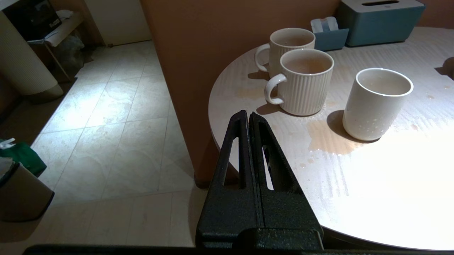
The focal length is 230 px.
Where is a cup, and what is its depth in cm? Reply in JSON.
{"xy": [376, 102], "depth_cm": 33.5}
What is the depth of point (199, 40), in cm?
67.8
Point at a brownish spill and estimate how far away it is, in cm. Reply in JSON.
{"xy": [325, 140], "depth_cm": 40.2}
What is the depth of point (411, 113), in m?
0.43
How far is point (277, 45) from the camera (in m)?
0.47
